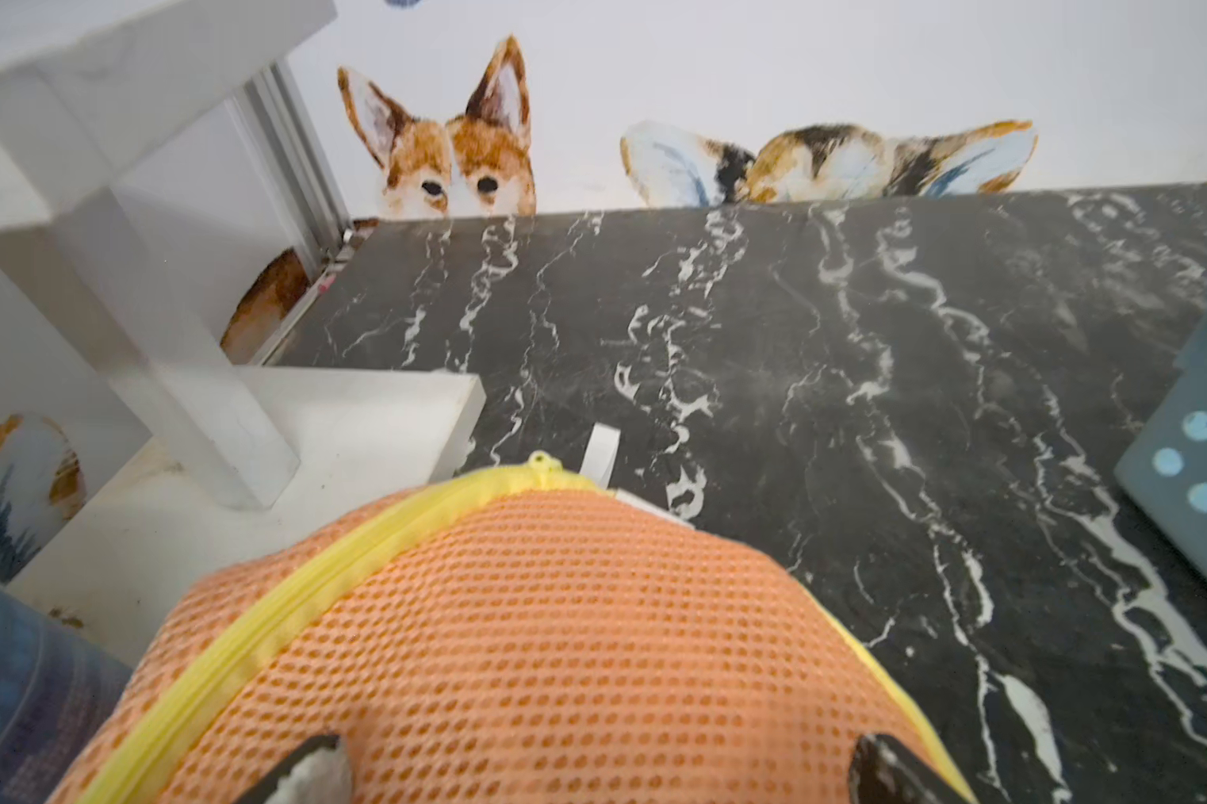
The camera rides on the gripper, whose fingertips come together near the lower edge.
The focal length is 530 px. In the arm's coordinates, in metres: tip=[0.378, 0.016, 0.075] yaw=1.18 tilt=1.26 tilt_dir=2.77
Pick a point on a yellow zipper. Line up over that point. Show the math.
Yellow zipper: at (321, 565)
Where the gripper would land: (607, 776)
Gap right in the image ≈ -0.064 m
Gap up in the image ≈ 0.039 m
Image right, in the arm's axes = (cos(yaw), sin(yaw)) = (cos(1.18), sin(1.18)) = (0.381, 0.925)
Image up, in the arm's axes = (-sin(yaw), cos(yaw)) = (-0.925, 0.381)
Move = gap right · image right + gap up · image up = -0.064 · (0.381, 0.925) + 0.039 · (-0.925, 0.381) = (-0.060, -0.044) m
Target = tip + move = (0.378, 0.016) + (-0.060, -0.044) = (0.318, -0.028) m
Distance to move = √((-0.060)² + (-0.044)²) = 0.074 m
Already lined up (within 0.02 m)? 0.074 ≥ 0.02, so no
